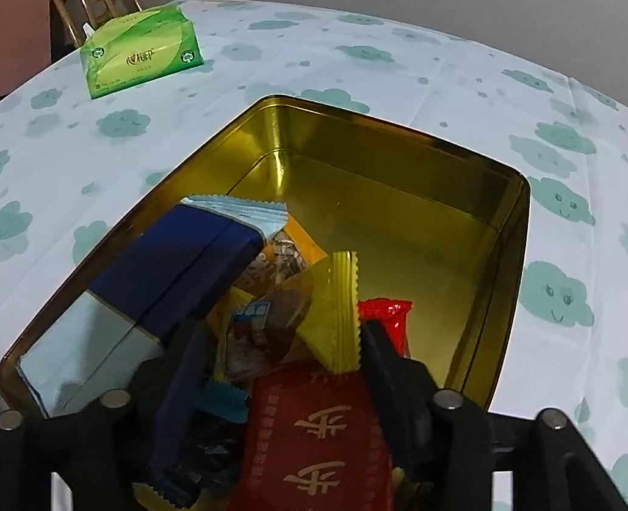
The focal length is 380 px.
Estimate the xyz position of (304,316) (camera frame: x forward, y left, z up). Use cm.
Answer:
(11.0, 0.3, -1.8)

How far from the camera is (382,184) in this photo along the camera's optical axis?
0.241 meters

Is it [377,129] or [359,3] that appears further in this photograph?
[359,3]

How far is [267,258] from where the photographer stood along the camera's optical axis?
176 mm

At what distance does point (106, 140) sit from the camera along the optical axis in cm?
28.9

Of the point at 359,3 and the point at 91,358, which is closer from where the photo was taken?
the point at 91,358

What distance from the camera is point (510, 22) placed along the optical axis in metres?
0.819

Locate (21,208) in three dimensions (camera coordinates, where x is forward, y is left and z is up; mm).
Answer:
(241, 243, 35)

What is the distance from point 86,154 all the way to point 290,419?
28.8 cm

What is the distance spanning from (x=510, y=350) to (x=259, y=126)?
20.3cm

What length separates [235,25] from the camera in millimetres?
448

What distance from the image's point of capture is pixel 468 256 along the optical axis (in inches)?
8.39

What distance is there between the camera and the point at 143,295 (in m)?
0.128

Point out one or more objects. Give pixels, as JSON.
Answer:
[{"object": "tin", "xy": [508, 269]}]

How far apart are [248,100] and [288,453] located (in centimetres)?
29.5

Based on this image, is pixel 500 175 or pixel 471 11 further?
pixel 471 11

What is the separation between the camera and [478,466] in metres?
0.057

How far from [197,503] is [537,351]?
7.28 inches
